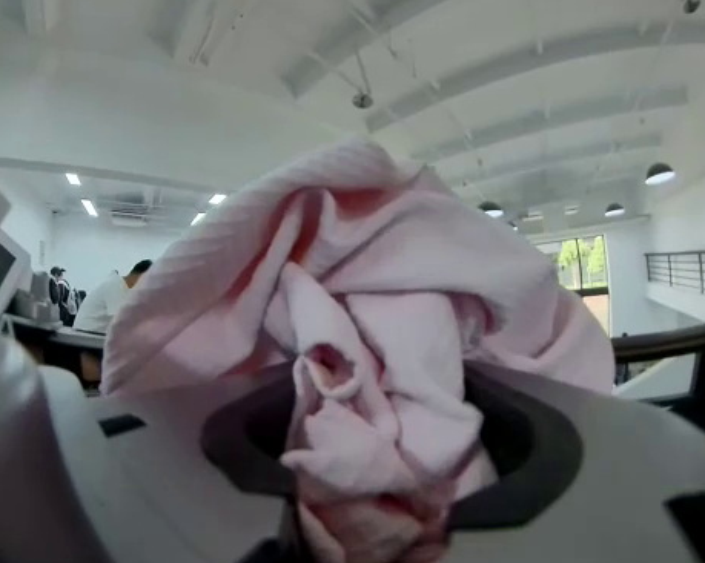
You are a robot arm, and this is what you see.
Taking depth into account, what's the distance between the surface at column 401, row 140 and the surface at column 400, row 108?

0.84 m

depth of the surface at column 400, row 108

2.81 m

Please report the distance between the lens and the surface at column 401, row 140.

3.62 m

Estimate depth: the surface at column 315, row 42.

1.63 m

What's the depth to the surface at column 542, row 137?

2.84 m

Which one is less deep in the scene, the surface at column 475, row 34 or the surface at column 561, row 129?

The surface at column 475, row 34

